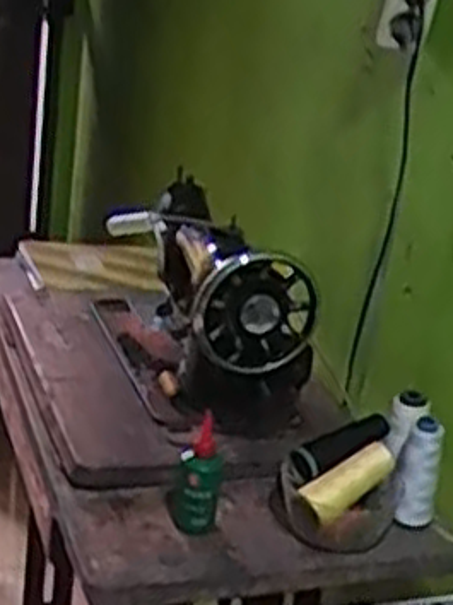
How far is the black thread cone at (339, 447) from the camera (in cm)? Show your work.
Edge pixels: (293, 470), (385, 417)
True size: about 10.8 cm
Apparent size = sqrt((385 - 293)^2 + (470 - 417)^2) = 106 px
Focal length: about 1110 px
Depth = focal length * true size / apparent size = 1110 * 10.8 / 106 = 113.1 cm
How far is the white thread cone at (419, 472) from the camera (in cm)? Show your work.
Edge pixels: (425, 415), (412, 529)
True size: about 11.7 cm
Apparent size = sqrt((425 - 412)^2 + (529 - 415)^2) = 115 px
Depth = focal length * true size / apparent size = 1110 * 11.7 / 115 = 112.9 cm
